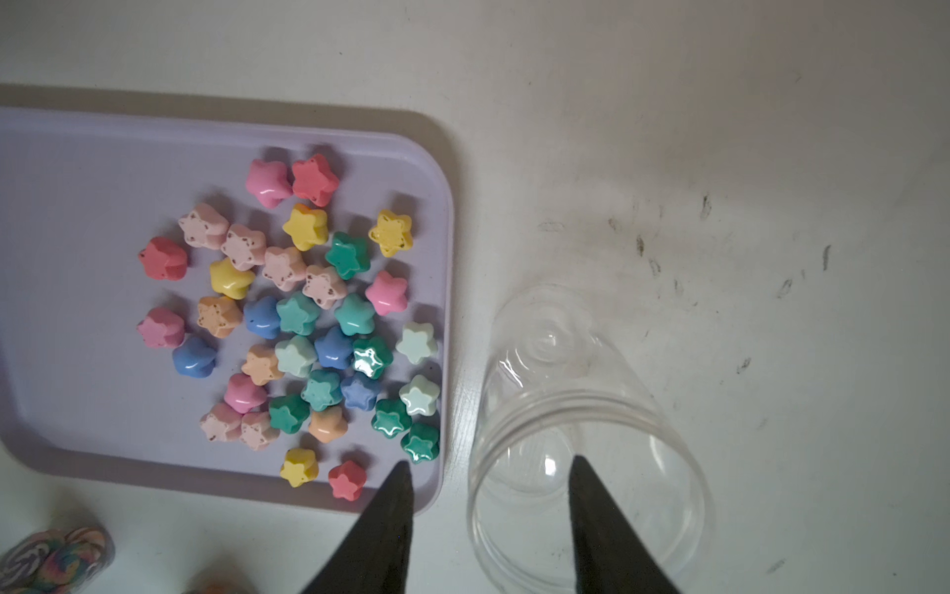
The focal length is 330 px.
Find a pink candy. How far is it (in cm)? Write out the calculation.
Pixel: (160, 328)
Edges: (160, 307), (160, 347)
Apparent size = 347 − 307 = 40 px
True size ≈ 2.3 cm
Distance from the camera = focal length × true size ÷ apparent size = 330 × 2.3 ÷ 40 = 19.0 cm
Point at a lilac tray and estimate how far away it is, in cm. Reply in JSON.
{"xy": [100, 178], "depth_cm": 19.5}
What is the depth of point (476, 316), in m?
0.201
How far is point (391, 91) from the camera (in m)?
0.177
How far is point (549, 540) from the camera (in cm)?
22.8
